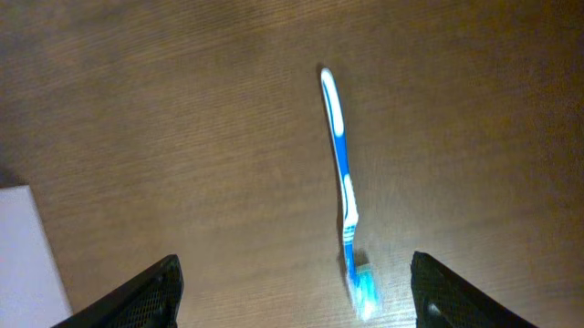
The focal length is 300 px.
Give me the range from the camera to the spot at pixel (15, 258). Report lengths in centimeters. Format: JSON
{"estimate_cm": 21.9}
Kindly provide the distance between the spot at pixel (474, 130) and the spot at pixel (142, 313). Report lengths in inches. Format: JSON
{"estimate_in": 9.6}
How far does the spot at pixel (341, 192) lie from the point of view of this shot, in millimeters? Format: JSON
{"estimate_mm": 226}
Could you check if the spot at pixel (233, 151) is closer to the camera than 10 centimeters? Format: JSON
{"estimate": false}
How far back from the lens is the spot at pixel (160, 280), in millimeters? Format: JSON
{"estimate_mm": 81}
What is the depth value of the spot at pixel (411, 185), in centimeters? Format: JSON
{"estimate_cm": 23.1}
